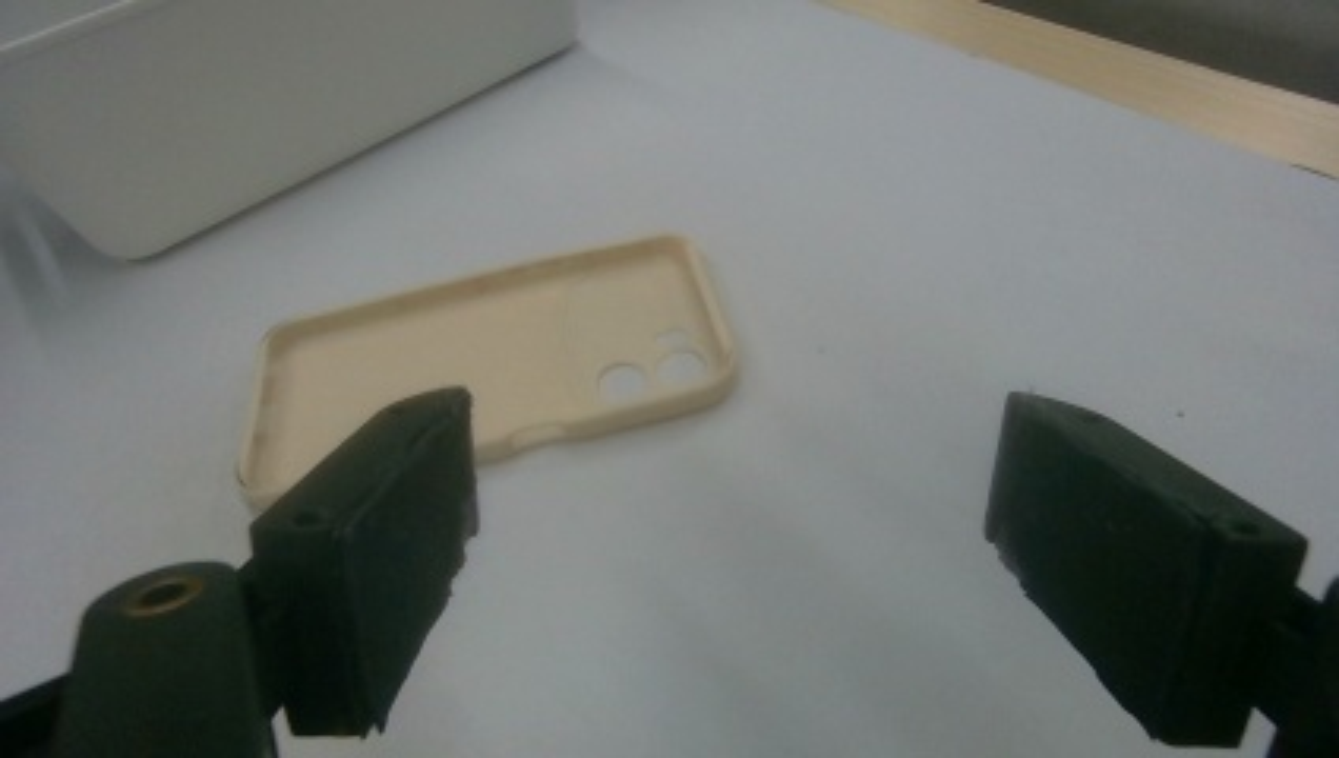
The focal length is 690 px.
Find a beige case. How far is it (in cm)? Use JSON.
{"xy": [582, 339], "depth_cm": 25.2}
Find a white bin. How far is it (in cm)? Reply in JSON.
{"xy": [184, 102], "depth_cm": 27.8}
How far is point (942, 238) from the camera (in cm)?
26.6
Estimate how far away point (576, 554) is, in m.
0.20
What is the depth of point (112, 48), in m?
0.25
